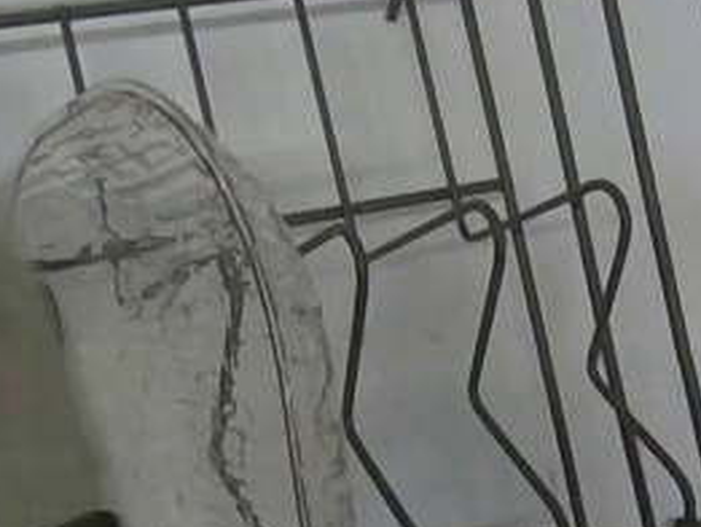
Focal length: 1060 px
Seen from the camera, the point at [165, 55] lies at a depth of 302 mm.
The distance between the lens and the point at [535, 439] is 299 mm.
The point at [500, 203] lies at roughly 312 mm from the camera.
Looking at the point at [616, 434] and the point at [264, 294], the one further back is the point at [616, 434].
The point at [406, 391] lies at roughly 295 mm from the camera.
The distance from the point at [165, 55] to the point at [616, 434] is 167 mm.
